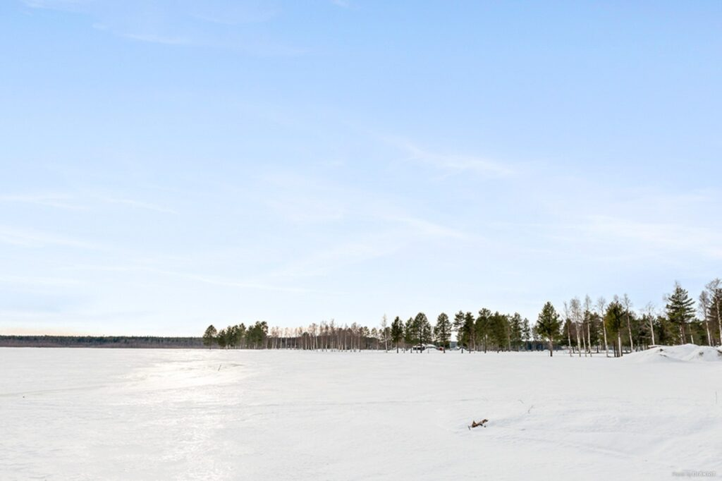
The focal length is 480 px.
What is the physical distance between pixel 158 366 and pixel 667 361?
49.9 meters

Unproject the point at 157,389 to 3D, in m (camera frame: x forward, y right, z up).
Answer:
(19.14, -8.08, -5.93)

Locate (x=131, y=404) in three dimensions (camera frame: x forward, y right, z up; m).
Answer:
(14.91, -7.10, -5.07)

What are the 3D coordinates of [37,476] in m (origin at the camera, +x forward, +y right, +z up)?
(7.52, -5.06, -3.68)

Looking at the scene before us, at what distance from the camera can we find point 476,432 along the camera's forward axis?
34.1 ft

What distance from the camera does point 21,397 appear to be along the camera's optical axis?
16.5 m

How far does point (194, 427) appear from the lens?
11.4 metres

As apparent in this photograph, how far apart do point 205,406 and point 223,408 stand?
838 mm

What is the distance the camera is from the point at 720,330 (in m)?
71.7

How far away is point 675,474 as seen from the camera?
749 cm

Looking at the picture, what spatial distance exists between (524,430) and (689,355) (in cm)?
5307

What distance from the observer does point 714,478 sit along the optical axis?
7258 millimetres

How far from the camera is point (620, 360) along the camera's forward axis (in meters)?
58.6

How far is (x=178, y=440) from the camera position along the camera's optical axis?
9977 mm

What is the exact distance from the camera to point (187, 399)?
1616 cm
